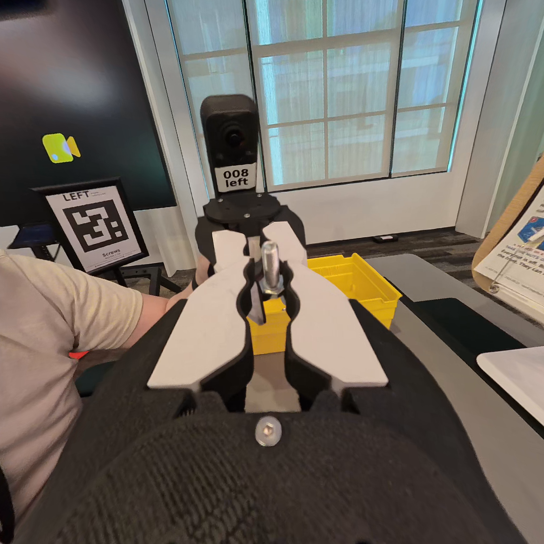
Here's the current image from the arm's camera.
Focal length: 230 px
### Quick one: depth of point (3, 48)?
104.3 centimeters

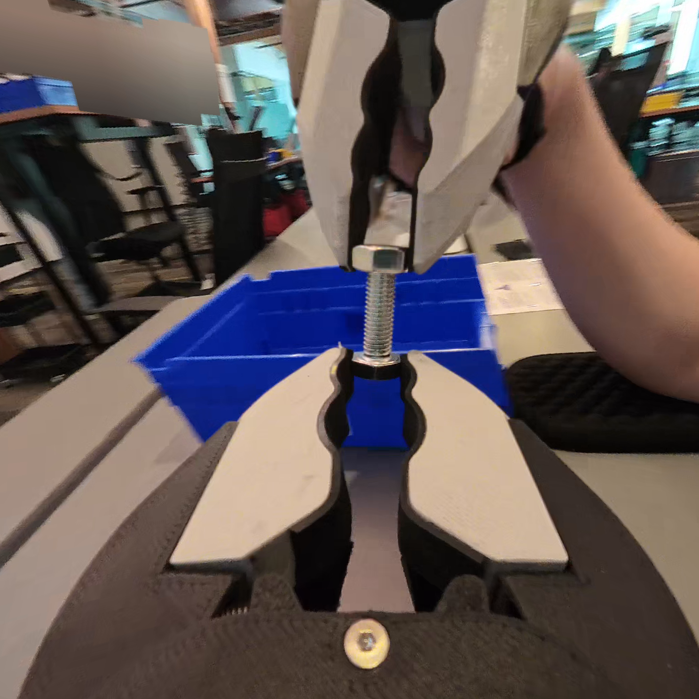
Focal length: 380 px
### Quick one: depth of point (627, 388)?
30.6 centimeters

